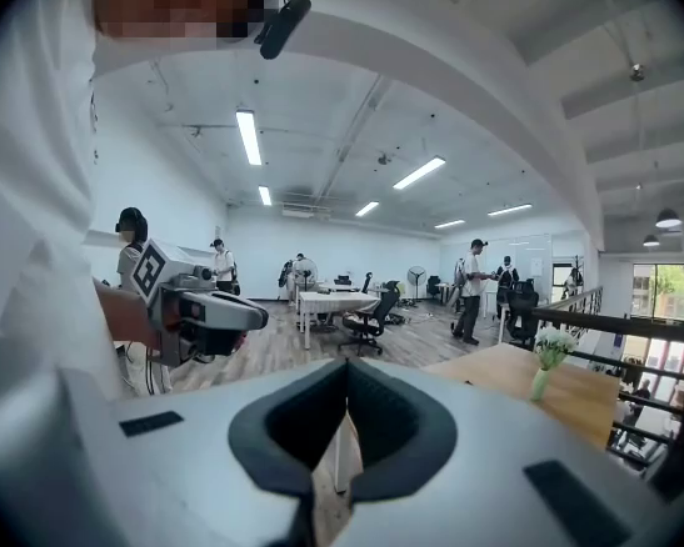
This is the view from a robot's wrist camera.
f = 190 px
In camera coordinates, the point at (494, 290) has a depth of 440.5 cm.
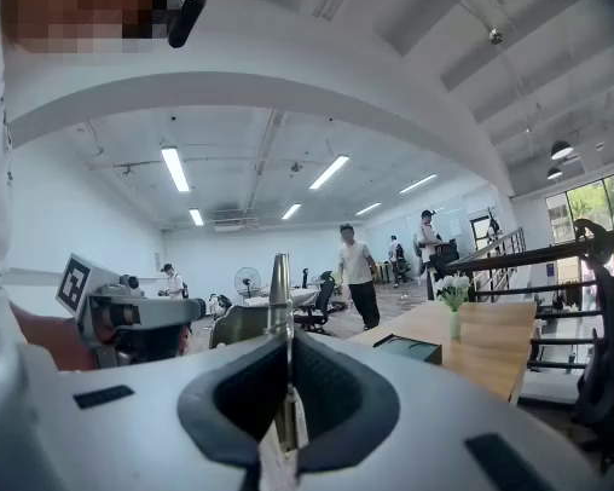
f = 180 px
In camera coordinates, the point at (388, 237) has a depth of 659.7 cm.
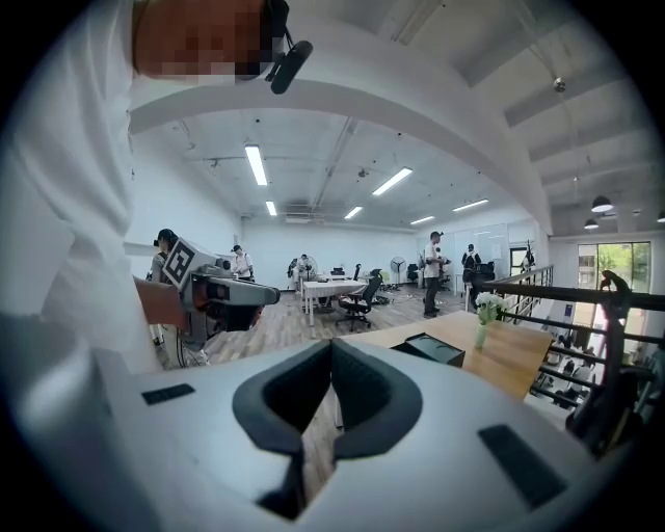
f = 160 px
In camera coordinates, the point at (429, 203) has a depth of 561.6 cm.
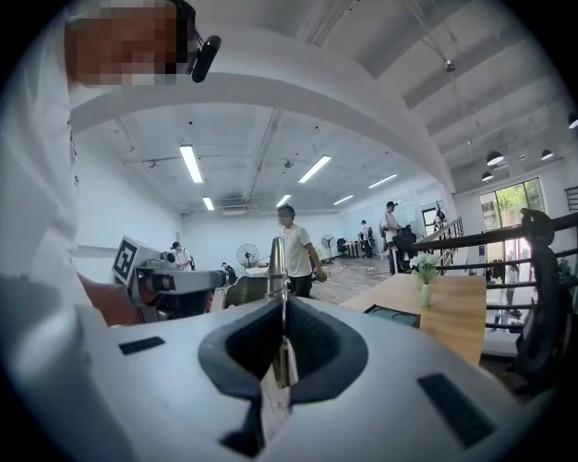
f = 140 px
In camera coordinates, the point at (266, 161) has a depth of 361.9 cm.
